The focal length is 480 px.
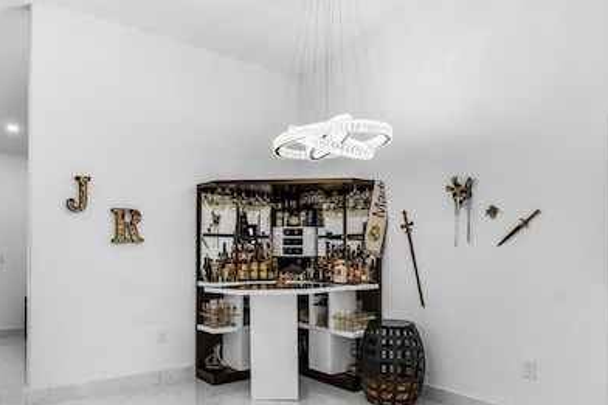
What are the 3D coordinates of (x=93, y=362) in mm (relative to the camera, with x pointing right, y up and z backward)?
(-1768, -1347, -3914)

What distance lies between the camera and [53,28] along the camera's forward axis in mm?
3946

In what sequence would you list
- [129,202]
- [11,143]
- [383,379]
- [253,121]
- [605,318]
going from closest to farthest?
[605,318] → [383,379] → [129,202] → [253,121] → [11,143]

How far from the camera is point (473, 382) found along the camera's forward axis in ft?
11.6

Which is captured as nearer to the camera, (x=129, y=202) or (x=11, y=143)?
(x=129, y=202)

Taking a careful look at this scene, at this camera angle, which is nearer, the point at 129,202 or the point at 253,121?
the point at 129,202

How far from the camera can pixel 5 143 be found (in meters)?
7.21

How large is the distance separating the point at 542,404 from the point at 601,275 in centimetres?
93

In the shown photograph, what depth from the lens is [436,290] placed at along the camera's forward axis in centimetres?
384

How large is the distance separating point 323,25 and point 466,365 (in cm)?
311

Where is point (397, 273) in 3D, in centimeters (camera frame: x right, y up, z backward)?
(81, -63, -416)

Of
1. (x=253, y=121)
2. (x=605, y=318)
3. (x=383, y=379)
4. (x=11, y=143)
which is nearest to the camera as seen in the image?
(x=605, y=318)

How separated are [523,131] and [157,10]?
3.02 meters

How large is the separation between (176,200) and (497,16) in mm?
3029

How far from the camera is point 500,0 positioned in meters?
3.60

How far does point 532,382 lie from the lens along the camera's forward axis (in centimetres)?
318

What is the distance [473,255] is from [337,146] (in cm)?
136

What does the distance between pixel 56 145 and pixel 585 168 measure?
382 centimetres

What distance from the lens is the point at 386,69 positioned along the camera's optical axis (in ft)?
14.5

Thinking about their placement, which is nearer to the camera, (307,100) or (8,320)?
(307,100)

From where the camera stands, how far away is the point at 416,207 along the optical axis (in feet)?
13.3

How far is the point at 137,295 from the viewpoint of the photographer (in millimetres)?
4196

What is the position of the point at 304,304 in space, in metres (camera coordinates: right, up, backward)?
(0.00, -0.99, -4.54)
